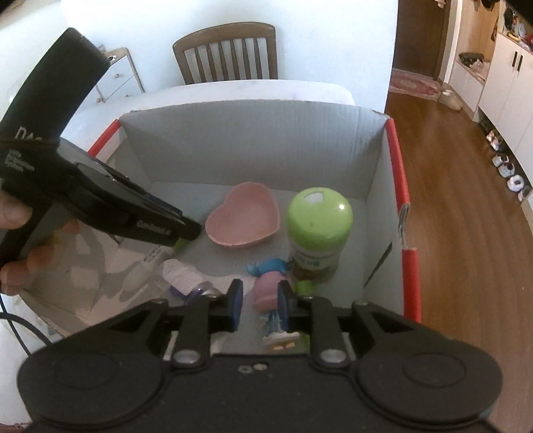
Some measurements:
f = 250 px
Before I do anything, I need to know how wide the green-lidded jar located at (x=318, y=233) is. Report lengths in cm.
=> 4.2 centimetres
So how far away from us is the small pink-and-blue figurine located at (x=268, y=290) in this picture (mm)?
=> 185 millimetres
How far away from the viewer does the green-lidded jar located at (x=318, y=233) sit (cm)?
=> 14.9 centimetres
